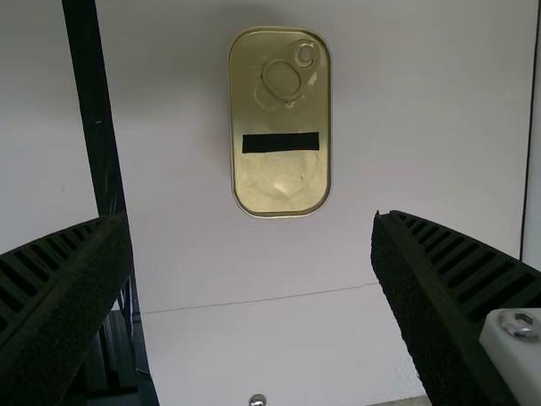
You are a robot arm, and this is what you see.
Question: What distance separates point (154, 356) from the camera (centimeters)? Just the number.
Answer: 25.6

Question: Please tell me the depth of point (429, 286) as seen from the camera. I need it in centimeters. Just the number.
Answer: 7.7

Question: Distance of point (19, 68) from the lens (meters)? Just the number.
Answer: 0.209

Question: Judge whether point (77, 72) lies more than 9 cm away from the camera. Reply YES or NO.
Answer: YES

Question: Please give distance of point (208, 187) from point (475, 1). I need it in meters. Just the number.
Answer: 0.227

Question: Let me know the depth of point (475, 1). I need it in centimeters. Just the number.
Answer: 24.1

